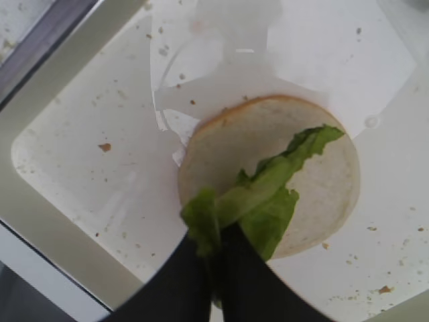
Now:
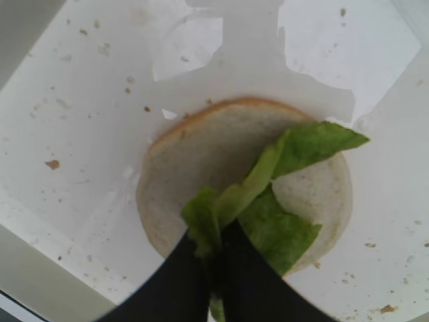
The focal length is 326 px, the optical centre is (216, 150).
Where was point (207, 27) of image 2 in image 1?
[249, 36]
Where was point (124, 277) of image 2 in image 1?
[153, 254]
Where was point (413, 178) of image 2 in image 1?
[409, 169]
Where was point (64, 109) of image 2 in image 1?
[122, 99]
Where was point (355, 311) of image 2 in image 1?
[356, 291]
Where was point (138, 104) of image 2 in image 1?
[186, 97]
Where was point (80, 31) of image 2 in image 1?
[146, 35]
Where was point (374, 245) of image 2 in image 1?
[375, 229]
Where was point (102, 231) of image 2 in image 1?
[140, 210]
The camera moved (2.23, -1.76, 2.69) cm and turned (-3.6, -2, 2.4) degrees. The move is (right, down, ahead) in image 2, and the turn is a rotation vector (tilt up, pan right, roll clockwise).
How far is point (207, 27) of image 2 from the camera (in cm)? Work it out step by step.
In image 1: (249, 36)
Lens distortion: small
Without the rotation = (249, 36) rotated by (3.6, 2, -2.4) degrees = (256, 10)
Shift in x = 256 - 207 = 49 px
Pixels from centre = 256 - 216 = 40 px
Depth = (focal length * move right - pixels from centre * move ahead) / shift = (326 * 2.23 - 40 * 2.69) / 49 = (726.98 - 107.6) / 49 = 619.38 / 49 = 12.6 cm
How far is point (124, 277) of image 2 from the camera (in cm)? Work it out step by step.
In image 1: (153, 254)
Lens distortion: small
Without the rotation = (153, 254) rotated by (3.6, 2, -2.4) degrees = (170, 234)
Shift in x = 170 - 124 = 46 px
Pixels from centre = 170 - 216 = -46 px
Depth = (focal length * move right - pixels from centre * move ahead) / shift = (326 * 2.23 - (-46) * 2.69) / 46 = (726.98 - (-123.74)) / 46 = 850.72 / 46 = 18.5 cm
